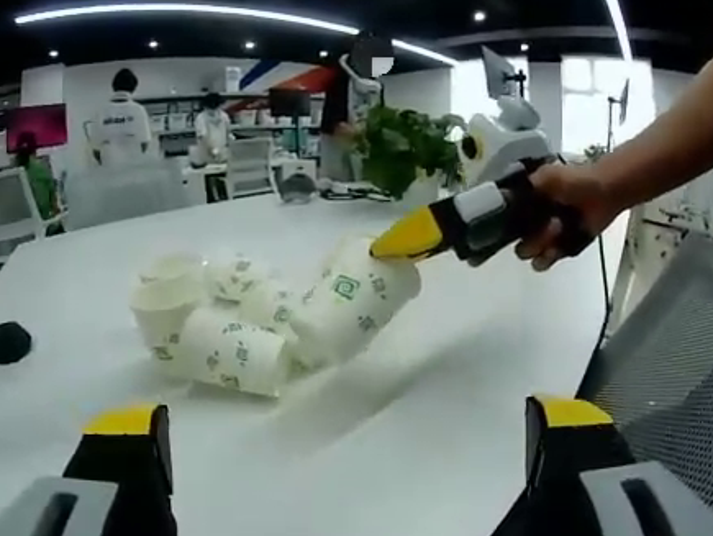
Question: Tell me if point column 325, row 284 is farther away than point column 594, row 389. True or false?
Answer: false

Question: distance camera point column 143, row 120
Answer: 1928 mm

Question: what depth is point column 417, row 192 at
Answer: 915 mm

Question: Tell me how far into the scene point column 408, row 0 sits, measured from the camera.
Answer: 3469 mm

